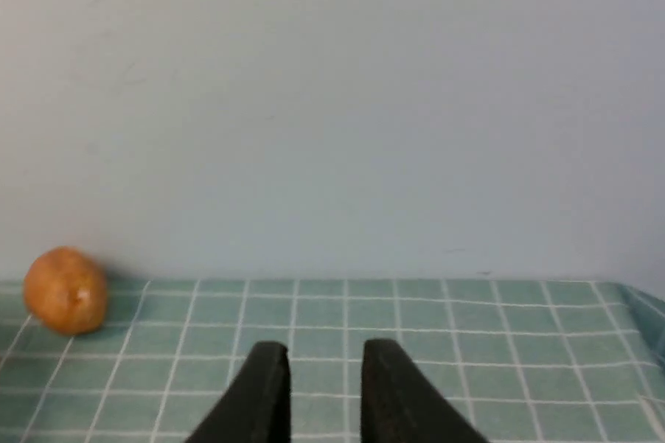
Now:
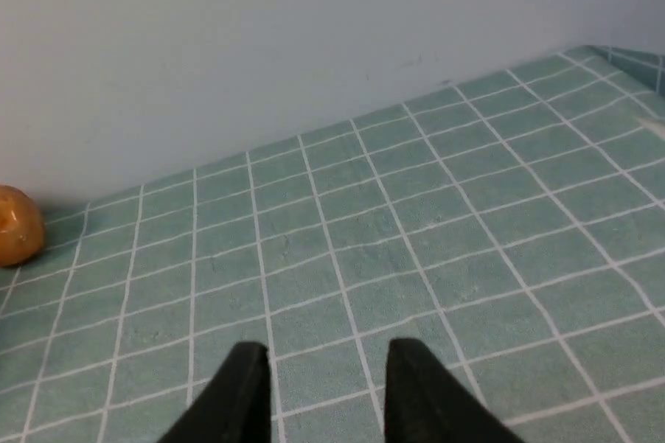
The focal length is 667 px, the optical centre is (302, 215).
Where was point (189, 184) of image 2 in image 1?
[238, 299]
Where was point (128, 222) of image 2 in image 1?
[177, 321]
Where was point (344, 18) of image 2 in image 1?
[417, 203]
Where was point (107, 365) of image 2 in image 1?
out of view
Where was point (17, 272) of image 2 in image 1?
[70, 340]
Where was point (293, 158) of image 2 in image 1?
[335, 306]
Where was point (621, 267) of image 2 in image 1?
out of view
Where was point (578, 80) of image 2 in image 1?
[600, 322]
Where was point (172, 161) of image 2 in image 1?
[228, 268]
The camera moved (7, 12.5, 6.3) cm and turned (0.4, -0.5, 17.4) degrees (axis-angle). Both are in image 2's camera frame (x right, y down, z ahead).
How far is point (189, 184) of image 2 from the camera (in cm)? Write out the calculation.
Match in image 1: (238, 299)
Lens distortion: small
Without the rotation = (238, 299) rotated by (-0.4, 0.5, -17.4) degrees = (272, 318)
Shift in y = 318 - 184 = 134 px
Pixels from centre = 318 - 215 = 103 px
Depth = (focal length × move down - pixels from centre × move ahead) / shift = (667 × 12.5 - 103 × 6.3) / 134 = (8337.5 - 648.9) / 134 = 7688.6 / 134 = 57.4 cm
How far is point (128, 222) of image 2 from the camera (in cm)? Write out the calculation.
Match in image 1: (177, 321)
Lens distortion: small
Without the rotation = (177, 321) rotated by (-0.4, 0.5, -17.4) degrees = (221, 357)
Shift in y = 357 - 222 = 135 px
Pixels from centre = 357 - 215 = 142 px
Depth = (focal length × move down - pixels from centre × move ahead) / shift = (667 × 12.5 - 142 × 6.3) / 135 = (8337.5 - 894.6) / 135 = 7442.9 / 135 = 55.1 cm
